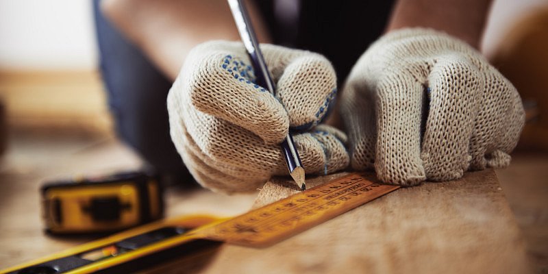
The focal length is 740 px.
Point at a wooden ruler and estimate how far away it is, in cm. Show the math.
Location: (296, 212)
Edge pixels: (196, 235), (395, 185)
Apparent size = √((395 − 196)² + (235 − 185)²) = 205 px
Actual size ≈ 11.7 cm
Distance = focal length × actual size ÷ apparent size = 740 × 11.7 ÷ 205 = 42.2 cm
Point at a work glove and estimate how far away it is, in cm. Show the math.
Location: (428, 109)
Edge pixels: (342, 98), (522, 122)
Apparent size = √((522 − 342)² + (122 − 98)²) = 182 px
Actual size ≈ 11.7 cm
Distance = focal length × actual size ÷ apparent size = 740 × 11.7 ÷ 182 = 47.6 cm
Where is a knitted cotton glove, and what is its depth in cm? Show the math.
Location: (252, 115)
Edge pixels: (170, 114), (344, 134)
Apparent size = √((344 − 170)² + (134 − 114)²) = 175 px
Actual size ≈ 11.1 cm
Distance = focal length × actual size ÷ apparent size = 740 × 11.1 ÷ 175 = 46.9 cm
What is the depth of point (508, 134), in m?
0.489
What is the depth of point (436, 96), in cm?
46.2
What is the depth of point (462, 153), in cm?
46.4
